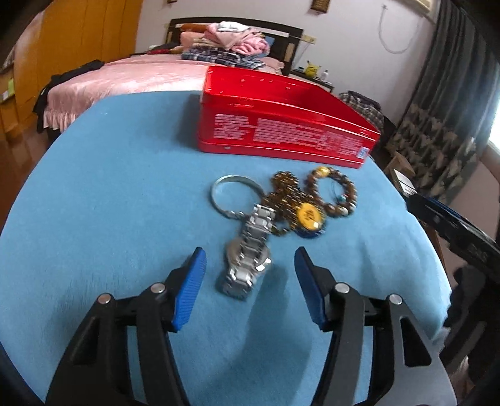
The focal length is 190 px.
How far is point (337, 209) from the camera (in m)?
0.17
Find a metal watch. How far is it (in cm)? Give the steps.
Pixel: (249, 254)
Edges: (226, 249), (270, 253)
Size in the image = √((270 − 226)² + (253 − 249)²) = 44 px
True size ≈ 2.9 cm
Distance from the camera = focal length × true size ÷ size in the image = 190 × 2.9 ÷ 44 = 12.5 cm
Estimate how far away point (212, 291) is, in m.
0.11
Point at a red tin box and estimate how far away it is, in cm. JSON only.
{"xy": [252, 111], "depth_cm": 17.6}
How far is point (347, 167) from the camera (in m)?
0.26
